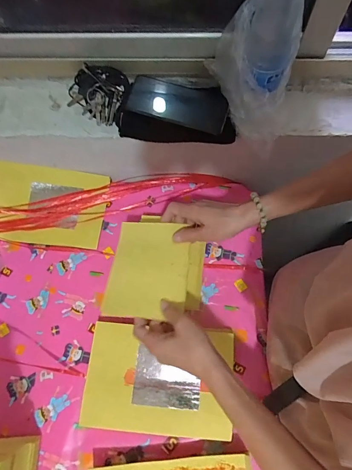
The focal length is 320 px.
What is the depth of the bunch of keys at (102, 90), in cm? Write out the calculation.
Endpoints: (110, 66), (89, 118)
Real span ≈ 9.8 cm
Span in pixels = √((110 − 89)² + (118 − 66)²) = 56 px
Depth = focal length × real span / span in pixels = 320 × 9.8 / 56 = 56.0 cm
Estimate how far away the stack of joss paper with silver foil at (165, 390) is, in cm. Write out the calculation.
Endpoints: (87, 368), (232, 367)
Real span ≈ 24.0 cm
Span in pixels = √((232 − 87)² + (368 − 367)²) = 145 px
Depth = focal length × real span / span in pixels = 320 × 24.0 / 145 = 53.0 cm
